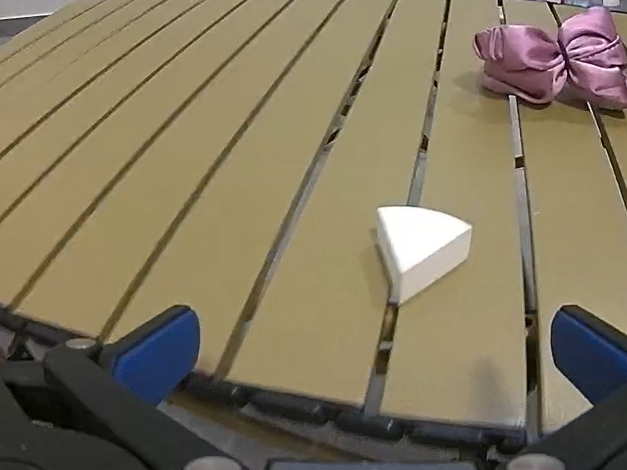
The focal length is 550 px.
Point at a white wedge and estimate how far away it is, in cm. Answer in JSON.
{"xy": [422, 249], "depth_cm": 23.0}
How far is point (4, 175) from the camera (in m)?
0.31
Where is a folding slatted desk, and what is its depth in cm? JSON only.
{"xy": [158, 155], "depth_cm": 33.2}
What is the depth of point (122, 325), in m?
0.22
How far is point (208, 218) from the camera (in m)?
0.28
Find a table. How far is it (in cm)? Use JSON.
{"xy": [121, 155], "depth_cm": 33.4}
